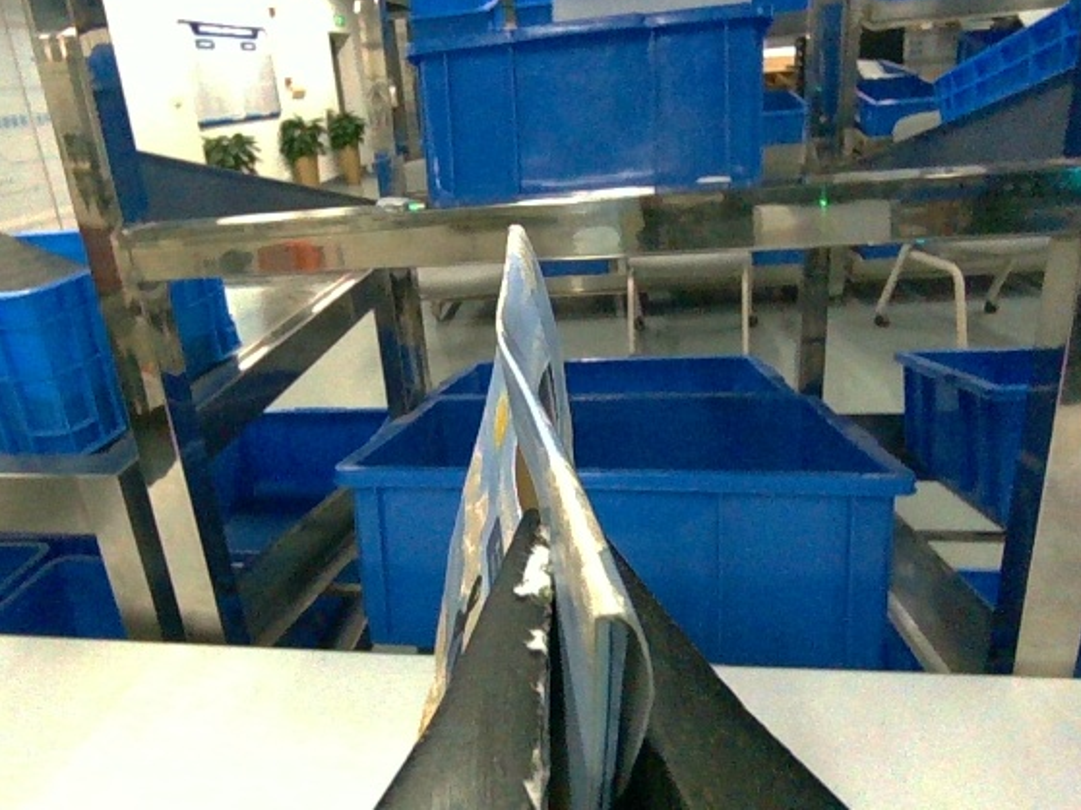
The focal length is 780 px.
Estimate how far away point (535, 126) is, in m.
0.78
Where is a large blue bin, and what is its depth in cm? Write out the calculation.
Position in the image: (624, 101)
Endpoints: (423, 117), (761, 94)
Apparent span = sqrt((761 - 423)**2 + (117 - 94)**2) = 339 px
Physical span ~ 32.3 cm
Distance from the camera = focal length * physical span / apparent span = 780 * 32.3 / 339 = 74.3 cm
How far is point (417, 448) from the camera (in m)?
0.89
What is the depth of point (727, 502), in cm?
62.2
